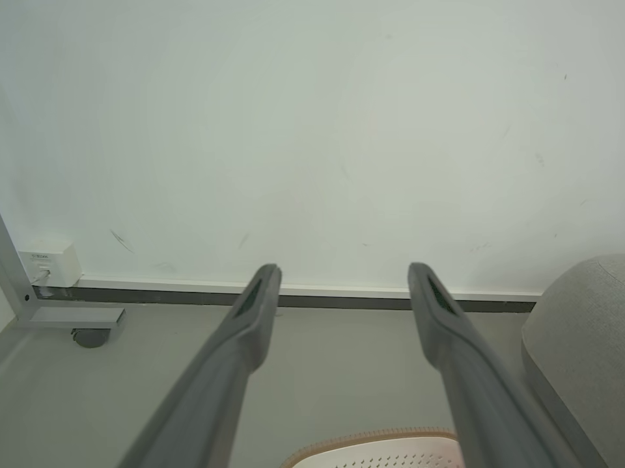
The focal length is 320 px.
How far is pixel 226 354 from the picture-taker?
0.072 m

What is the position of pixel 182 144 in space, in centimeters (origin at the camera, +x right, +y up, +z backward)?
(-24.5, 17.0, -62.7)

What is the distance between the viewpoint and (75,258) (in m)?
0.725

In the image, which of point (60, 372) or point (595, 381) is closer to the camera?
point (595, 381)

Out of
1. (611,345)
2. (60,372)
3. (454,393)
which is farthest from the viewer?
(60,372)

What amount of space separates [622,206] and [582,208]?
0.114 meters

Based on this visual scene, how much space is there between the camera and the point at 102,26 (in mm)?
534

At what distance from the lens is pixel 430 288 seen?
90mm

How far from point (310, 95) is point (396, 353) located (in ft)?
1.901

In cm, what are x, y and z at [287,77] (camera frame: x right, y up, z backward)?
(-4.3, 27.8, -57.4)

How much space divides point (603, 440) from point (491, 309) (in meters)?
0.446

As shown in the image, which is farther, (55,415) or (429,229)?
(429,229)

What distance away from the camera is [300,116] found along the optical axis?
606 millimetres

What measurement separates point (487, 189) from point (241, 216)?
1.793 ft

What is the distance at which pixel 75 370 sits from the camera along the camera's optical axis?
624 millimetres

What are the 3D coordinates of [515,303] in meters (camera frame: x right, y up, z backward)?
(0.574, -0.196, -0.841)

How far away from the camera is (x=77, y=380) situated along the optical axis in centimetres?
60.3

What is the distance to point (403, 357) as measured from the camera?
0.702 meters

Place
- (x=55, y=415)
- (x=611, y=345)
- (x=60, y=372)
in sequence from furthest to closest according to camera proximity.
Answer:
(x=60, y=372)
(x=55, y=415)
(x=611, y=345)

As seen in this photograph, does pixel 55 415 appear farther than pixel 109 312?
No

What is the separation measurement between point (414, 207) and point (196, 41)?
519 millimetres

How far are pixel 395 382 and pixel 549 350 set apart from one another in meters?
0.302

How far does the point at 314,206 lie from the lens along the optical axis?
0.693 meters
